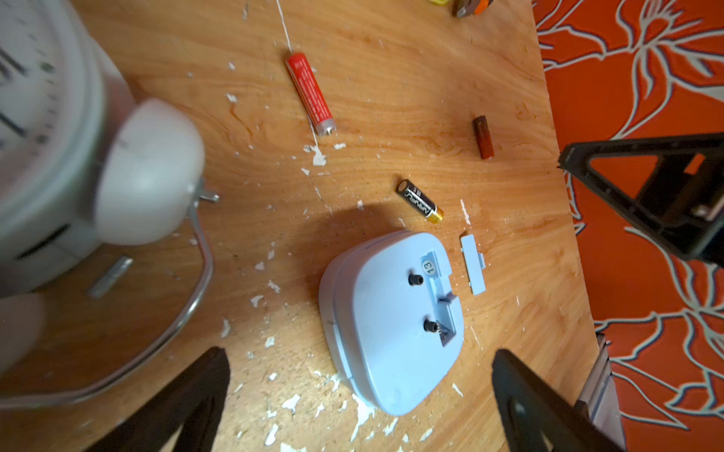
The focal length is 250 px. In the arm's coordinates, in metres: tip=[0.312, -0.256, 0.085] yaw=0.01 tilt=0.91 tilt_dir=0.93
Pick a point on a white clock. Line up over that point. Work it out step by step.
White clock: at (79, 156)
Spot straight below the gripper: (295, 332)
Offset right in the picture: about -0.086 m
Offset up in the picture: about 0.060 m
Picture right, in the arm's axes = (cos(yaw), sin(yaw)) = (cos(0.01), sin(0.01)) = (1.000, 0.010)
Picture up, in the arm's axes = (-sin(yaw), cos(yaw)) = (-0.010, 1.000)
Move = offset right * picture right + offset up * picture up = -0.086 * (1.000, 0.010) + 0.060 * (-0.010, 1.000) = (-0.087, 0.059) m
Target = tip + move = (0.312, -0.256) + (-0.087, 0.059) = (0.225, -0.197) m
Length of the move = sqrt((-0.087)^2 + 0.059^2) = 0.105 m
Lined up before moving (within 0.02 m)? 0.105 >= 0.02, so no
